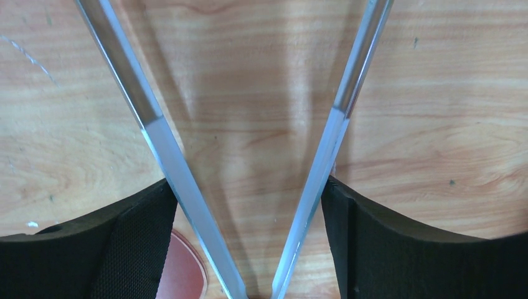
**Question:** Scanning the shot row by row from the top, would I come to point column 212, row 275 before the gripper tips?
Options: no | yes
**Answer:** no

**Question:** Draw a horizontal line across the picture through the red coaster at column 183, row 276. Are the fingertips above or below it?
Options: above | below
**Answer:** above

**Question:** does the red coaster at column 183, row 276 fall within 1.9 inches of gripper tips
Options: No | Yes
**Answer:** No

